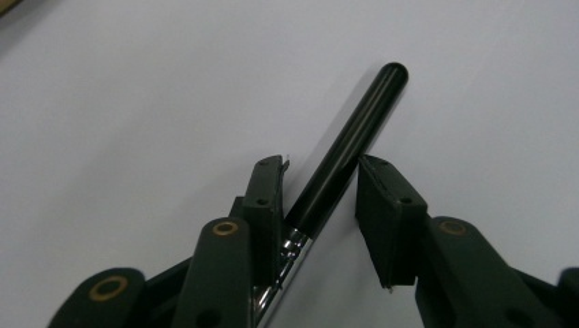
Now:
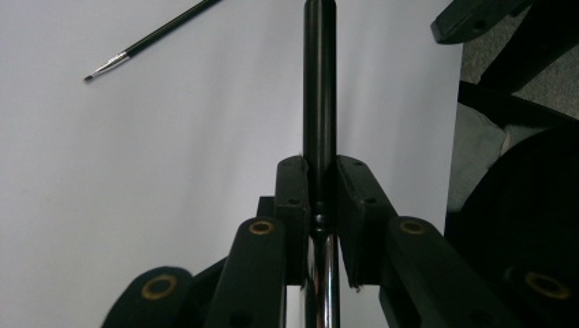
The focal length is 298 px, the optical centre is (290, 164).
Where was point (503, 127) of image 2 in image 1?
out of view
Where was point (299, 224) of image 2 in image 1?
on the gripper
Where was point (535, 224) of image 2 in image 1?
out of view
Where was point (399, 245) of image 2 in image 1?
on the gripper
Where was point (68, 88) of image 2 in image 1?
out of view
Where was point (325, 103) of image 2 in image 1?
moved
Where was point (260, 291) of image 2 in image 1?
on the gripper
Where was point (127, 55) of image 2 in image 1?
out of view
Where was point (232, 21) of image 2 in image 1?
out of view
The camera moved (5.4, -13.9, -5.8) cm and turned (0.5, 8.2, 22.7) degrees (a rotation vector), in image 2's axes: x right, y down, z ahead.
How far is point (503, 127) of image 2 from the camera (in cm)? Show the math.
Match in image 1: out of view, so can't triangulate
Depth by eye ≈ 38.2 cm
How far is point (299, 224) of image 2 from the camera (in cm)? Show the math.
Match in image 1: it moves with the camera, so can't triangulate
Depth by eye ≈ 7.5 cm
